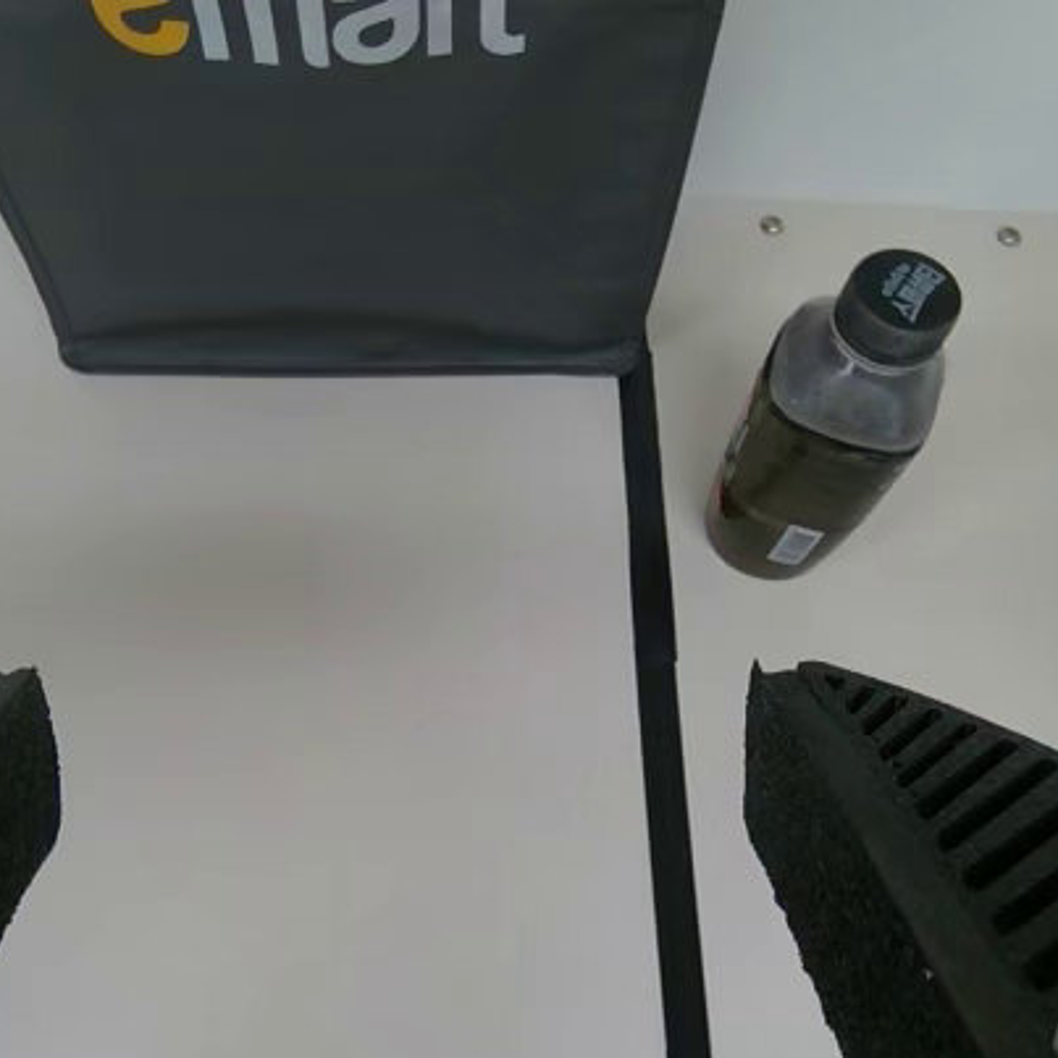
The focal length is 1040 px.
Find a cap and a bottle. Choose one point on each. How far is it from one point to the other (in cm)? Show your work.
Cap: pixel (901, 300), depth: about 35.3 cm
Bottle: pixel (844, 405), depth: about 37.8 cm
Gap in the image plane: about 3.3 cm
Depth gap = 37.8 - 35.3 = 2.5 cm
Total distance = sqrt(gap in the image plane^2 + depth gap^2) = sqrt(3.3^2 + 2.5^2) = 4.1 cm
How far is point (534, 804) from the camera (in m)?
0.441
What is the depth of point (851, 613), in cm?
48.7
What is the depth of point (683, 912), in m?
0.425
